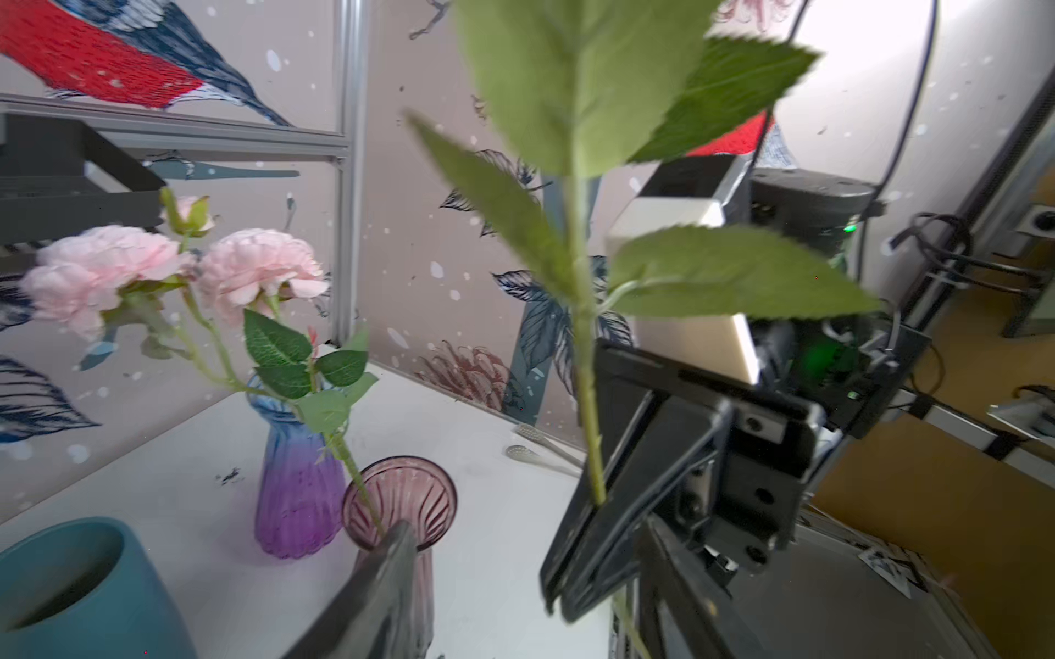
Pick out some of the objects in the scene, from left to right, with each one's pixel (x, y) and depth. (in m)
pink artificial flower: [242, 265], 0.247 m
blue purple glass vase: [301, 495], 0.432 m
pink ribbed glass vase: [417, 491], 0.365 m
spoon: [519, 453], 0.700 m

